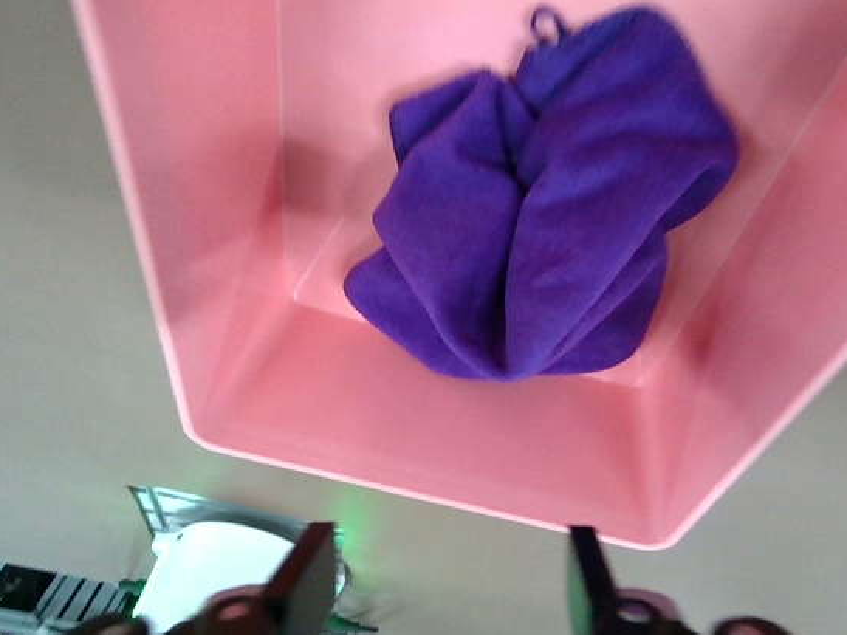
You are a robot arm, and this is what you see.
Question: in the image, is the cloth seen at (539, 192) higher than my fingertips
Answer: Yes.

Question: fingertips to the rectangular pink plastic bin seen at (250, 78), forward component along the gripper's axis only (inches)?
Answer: ~3.5 inches.

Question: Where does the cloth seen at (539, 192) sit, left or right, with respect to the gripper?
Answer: Right.

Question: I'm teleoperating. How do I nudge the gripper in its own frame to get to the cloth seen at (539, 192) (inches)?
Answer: Right: 1.1 inches, up: 4.2 inches, forward: 3.3 inches.

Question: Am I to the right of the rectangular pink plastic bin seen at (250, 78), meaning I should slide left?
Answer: Yes.

